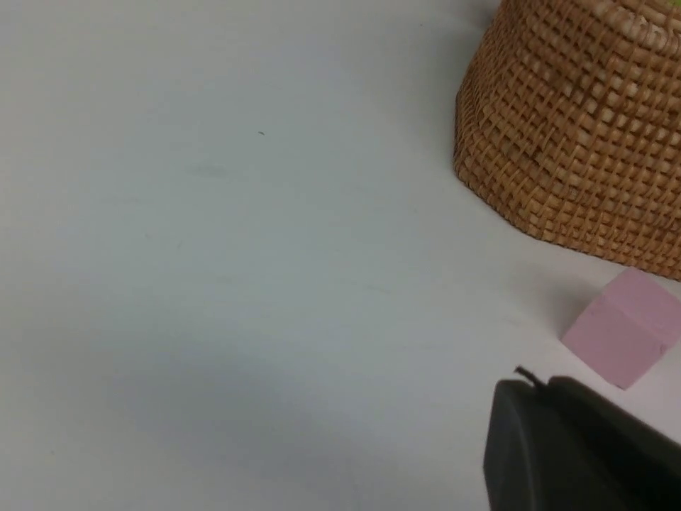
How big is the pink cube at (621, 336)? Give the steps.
Real size ≈ 4.9 cm
Edge pixels: (593, 369), (663, 288)
Size in the image = √((663 − 593)² + (369 − 288)²) = 107 px
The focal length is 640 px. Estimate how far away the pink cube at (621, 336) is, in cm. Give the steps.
Depth = focal length × real size / size in the image = 640 × 4.9 / 107 = 29.3 cm
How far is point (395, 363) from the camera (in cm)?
27.2
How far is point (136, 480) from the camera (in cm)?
21.1
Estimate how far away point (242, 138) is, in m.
0.363
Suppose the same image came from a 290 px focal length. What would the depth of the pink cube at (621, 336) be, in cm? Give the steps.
Depth = focal length × real size / size in the image = 290 × 4.9 / 107 = 13.3 cm
